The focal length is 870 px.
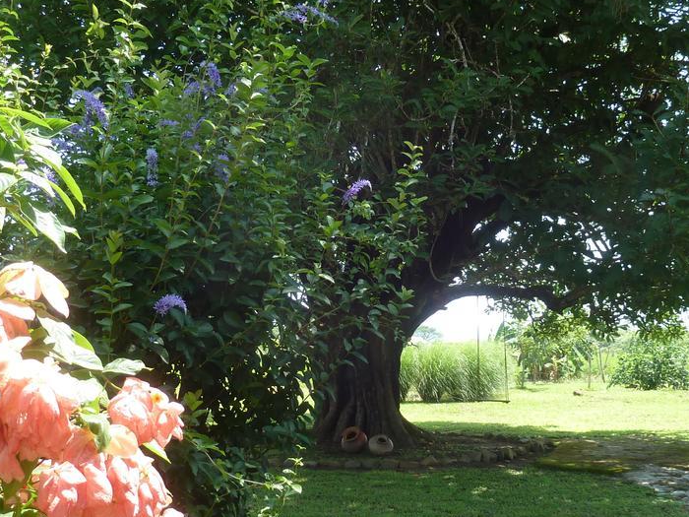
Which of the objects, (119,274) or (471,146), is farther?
(471,146)

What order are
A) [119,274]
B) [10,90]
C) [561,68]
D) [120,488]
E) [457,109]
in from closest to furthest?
[120,488]
[119,274]
[10,90]
[457,109]
[561,68]

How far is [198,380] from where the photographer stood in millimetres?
3864

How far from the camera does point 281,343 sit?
4036 millimetres

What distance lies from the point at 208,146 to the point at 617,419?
13.9 metres

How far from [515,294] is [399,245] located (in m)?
7.80

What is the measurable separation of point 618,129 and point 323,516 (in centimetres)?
523

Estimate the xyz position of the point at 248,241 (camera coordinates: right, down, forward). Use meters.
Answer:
(-0.41, -0.07, 3.77)

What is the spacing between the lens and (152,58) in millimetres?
8225

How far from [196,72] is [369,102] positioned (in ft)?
11.3

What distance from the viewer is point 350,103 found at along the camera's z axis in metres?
7.46

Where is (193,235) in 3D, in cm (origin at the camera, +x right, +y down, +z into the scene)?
(-62, -9, 363)

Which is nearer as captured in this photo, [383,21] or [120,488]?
[120,488]

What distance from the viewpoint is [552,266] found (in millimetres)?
8921

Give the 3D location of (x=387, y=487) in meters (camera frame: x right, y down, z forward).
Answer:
(0.44, 2.33, 8.81)

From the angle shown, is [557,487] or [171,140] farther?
[557,487]

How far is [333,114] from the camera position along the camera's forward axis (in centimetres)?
716

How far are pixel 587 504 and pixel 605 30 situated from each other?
4.41 m

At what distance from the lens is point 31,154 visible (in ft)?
6.52

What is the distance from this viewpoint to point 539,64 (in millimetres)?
8126

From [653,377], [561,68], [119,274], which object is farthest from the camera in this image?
[653,377]

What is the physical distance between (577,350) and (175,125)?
82.8 feet

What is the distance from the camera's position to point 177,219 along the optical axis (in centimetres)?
363
